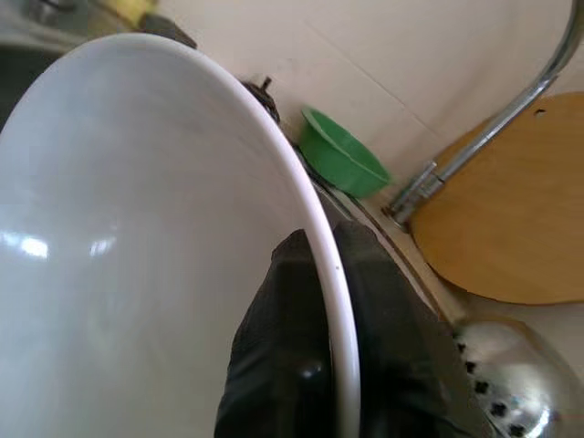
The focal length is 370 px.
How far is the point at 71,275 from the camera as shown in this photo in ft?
0.453

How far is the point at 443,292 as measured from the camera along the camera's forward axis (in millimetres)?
398

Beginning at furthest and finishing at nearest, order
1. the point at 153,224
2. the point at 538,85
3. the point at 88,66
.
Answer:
the point at 538,85 > the point at 153,224 > the point at 88,66

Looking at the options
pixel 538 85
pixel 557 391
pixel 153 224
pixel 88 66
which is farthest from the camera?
pixel 538 85

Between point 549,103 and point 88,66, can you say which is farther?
point 549,103

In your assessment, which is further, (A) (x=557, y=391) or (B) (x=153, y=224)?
(A) (x=557, y=391)

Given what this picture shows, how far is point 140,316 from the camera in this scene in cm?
13.2

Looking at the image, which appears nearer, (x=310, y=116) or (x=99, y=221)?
(x=99, y=221)

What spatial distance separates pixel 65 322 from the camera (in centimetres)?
13.5

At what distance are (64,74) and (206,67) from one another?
0.201ft

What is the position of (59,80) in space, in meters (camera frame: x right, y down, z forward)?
(-0.068, -0.039, 0.108)

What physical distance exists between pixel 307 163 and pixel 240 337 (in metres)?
0.379

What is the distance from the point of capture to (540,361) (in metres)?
0.273

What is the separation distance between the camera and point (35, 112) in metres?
0.119

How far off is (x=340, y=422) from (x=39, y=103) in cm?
12.5

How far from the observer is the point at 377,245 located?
0.244 ft

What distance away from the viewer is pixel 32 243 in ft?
0.445

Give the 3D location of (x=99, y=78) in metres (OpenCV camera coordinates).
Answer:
(-0.053, -0.037, 0.101)

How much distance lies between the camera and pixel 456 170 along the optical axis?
17.78 inches

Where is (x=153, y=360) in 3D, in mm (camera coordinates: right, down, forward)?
(-47, 50, 125)

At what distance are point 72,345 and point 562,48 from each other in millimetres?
497

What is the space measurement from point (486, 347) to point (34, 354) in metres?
0.293

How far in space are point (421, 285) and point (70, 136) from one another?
337 millimetres
